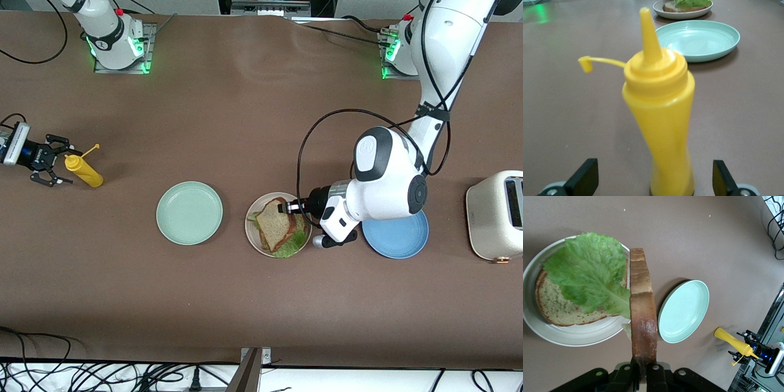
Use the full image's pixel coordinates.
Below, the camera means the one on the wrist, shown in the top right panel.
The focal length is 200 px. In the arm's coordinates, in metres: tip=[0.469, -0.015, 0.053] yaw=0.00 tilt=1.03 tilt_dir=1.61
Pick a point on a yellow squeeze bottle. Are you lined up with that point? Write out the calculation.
Yellow squeeze bottle: pixel (659, 116)
Spot straight below the gripper: (657, 164)
Error right in the picture ≈ 0.008 m
Error up in the picture ≈ -0.003 m
Picture right, in the arm's axes = (cos(yaw), sin(yaw)) = (cos(0.00), sin(0.00)) = (1.000, 0.000)
Picture up, in the arm's axes = (-sin(yaw), cos(yaw)) = (0.000, 1.000)
Move = error right × picture right + error up × picture up = 0.008 × (1.000, 0.000) + (-0.003) × (0.000, 1.000) = (0.008, -0.003) m
New position = tip + move = (0.469, -0.015) + (0.008, -0.003) = (0.477, -0.018) m
Distance to move = √(0.008² + (-0.003)²) = 0.009 m
Lined up (within 0.02 m)? 0.009 < 0.02, so yes
